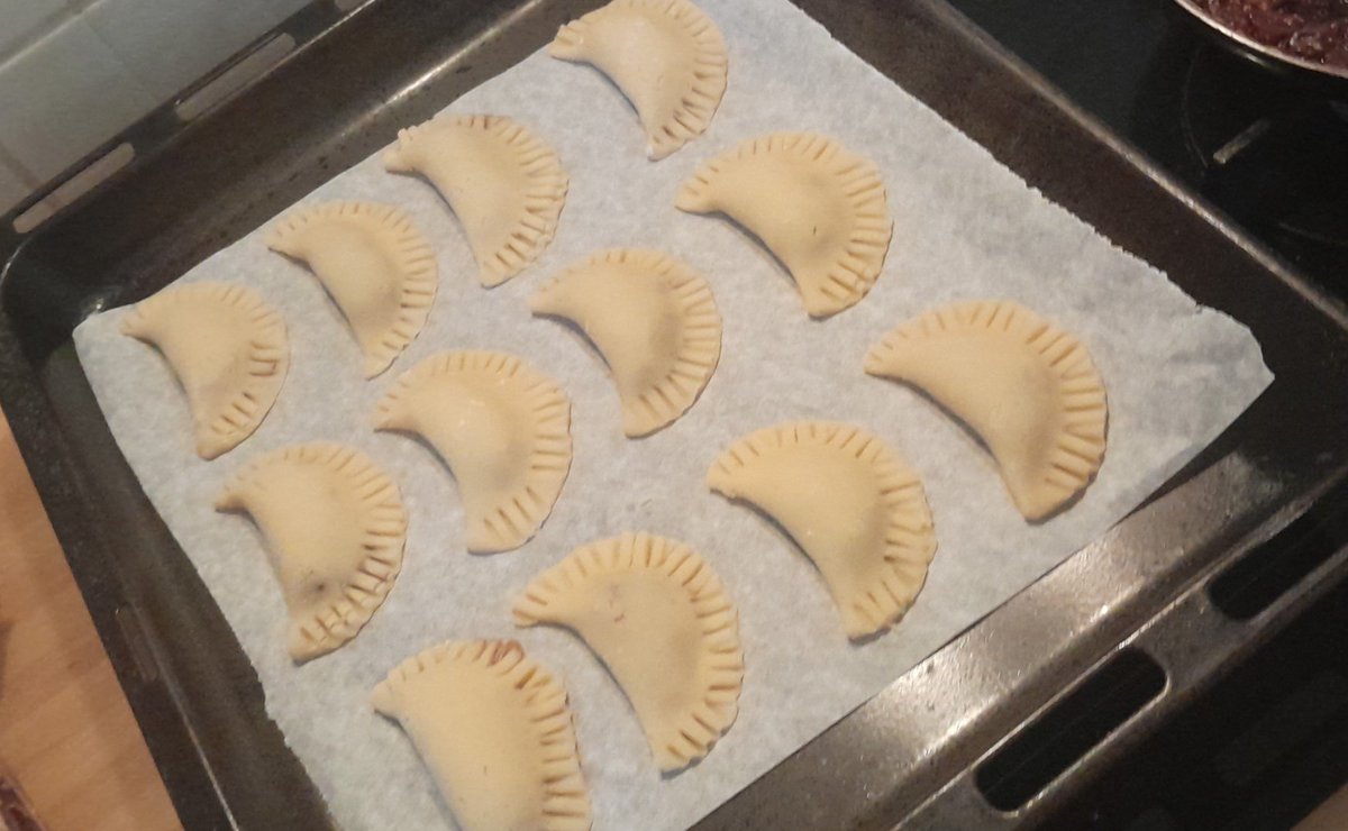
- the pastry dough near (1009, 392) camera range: 56.7 cm
